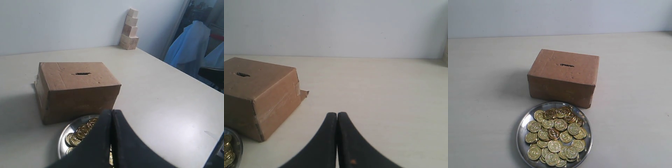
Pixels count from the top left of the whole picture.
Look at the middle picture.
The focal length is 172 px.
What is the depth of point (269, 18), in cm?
65.2
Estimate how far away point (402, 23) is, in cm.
61.2
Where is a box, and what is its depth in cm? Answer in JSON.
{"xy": [259, 96], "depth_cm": 30.5}
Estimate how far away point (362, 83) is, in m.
0.527
